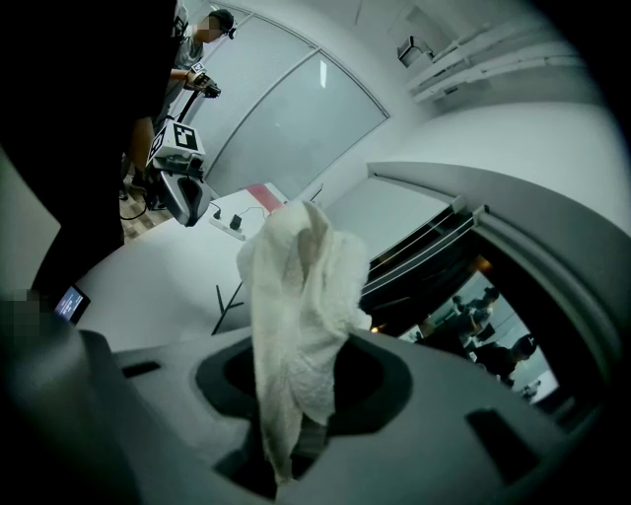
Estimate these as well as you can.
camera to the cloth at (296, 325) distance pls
Its depth is about 0.08 m.

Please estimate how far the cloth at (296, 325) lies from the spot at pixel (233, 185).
Around 2.14 m.

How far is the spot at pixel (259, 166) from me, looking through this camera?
Approximately 1.63 m.

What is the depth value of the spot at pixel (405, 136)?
Close to 1.24 m.

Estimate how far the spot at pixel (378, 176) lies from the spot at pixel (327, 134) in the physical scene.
Best guess: 0.73 m.

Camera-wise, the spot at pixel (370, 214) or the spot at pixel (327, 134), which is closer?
The nearer one is the spot at pixel (370, 214).

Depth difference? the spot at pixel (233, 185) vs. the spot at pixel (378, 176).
I'd say 0.34 m.

